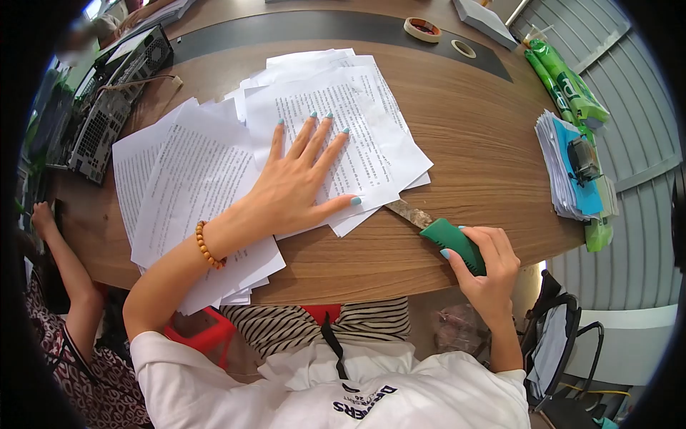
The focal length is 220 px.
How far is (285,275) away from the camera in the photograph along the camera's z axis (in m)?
0.227

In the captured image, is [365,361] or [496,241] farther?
[365,361]

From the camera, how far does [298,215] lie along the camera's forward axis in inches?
8.57

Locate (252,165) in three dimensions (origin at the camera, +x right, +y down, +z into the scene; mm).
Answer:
(-116, -61, 236)

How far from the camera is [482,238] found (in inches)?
8.26

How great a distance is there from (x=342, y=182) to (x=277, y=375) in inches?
15.68

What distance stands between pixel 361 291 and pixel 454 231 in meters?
0.127

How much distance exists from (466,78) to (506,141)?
0.148 meters

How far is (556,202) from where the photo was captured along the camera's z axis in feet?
1.008

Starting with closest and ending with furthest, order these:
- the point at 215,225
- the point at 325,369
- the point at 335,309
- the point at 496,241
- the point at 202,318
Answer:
the point at 215,225
the point at 496,241
the point at 325,369
the point at 335,309
the point at 202,318

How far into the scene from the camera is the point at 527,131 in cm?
34.1

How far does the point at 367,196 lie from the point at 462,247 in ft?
0.418

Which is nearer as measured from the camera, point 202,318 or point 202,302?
point 202,302

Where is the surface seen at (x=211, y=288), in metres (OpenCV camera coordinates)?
(-0.154, 0.078, 0.197)

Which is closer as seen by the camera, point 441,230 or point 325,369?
point 441,230

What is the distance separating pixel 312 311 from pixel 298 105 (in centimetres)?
45.2

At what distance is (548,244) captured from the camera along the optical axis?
29.1 cm

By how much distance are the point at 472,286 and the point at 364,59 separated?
364mm

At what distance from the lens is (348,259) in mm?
242

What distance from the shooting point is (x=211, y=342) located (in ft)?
1.987

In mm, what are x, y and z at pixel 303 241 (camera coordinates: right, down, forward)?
(-54, 27, 238)

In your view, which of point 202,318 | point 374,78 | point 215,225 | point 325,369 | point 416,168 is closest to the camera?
point 215,225

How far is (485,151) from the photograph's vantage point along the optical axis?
0.297m
